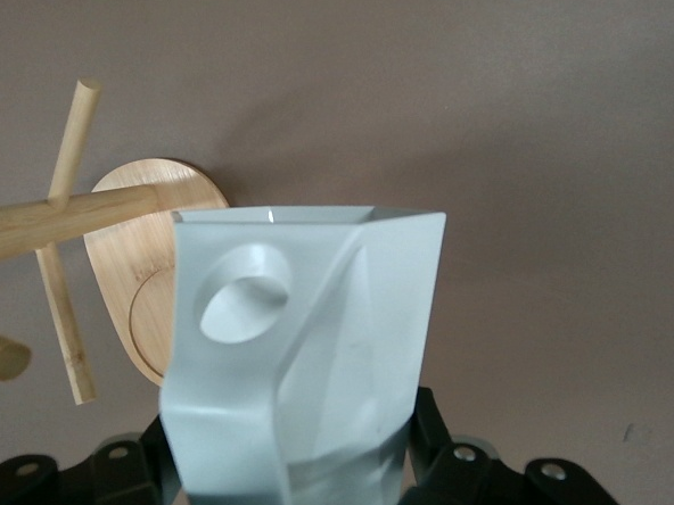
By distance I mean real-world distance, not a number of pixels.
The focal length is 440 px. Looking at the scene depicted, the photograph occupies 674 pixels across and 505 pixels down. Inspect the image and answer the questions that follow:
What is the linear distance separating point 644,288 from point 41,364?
558 millimetres

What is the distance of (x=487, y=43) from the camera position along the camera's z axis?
35.0cm

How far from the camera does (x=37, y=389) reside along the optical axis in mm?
413

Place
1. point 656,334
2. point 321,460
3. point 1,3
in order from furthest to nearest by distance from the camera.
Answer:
point 656,334 → point 1,3 → point 321,460

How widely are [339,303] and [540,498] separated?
0.208ft

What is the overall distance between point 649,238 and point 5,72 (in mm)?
558

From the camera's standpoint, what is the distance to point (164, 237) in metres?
0.371

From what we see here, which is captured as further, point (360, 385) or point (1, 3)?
point (1, 3)

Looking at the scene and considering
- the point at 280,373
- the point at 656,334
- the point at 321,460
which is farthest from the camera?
the point at 656,334

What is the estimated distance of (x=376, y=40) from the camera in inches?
13.73

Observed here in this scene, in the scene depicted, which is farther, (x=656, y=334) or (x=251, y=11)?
(x=656, y=334)

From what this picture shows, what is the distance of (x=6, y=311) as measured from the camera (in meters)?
0.396

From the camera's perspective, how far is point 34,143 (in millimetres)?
364

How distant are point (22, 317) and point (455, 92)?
1.415ft

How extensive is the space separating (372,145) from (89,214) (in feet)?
0.711

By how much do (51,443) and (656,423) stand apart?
0.586m

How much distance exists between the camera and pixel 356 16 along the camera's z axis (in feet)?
1.132

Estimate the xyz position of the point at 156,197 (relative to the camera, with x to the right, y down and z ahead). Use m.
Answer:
(-0.150, -0.046, 0.363)

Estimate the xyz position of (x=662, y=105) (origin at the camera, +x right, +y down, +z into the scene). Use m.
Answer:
(0.265, -0.120, 0.360)

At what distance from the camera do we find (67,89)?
35.5 centimetres

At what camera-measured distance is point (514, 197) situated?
0.375 meters

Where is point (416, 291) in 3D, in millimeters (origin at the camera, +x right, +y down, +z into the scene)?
(23, 11, 127)
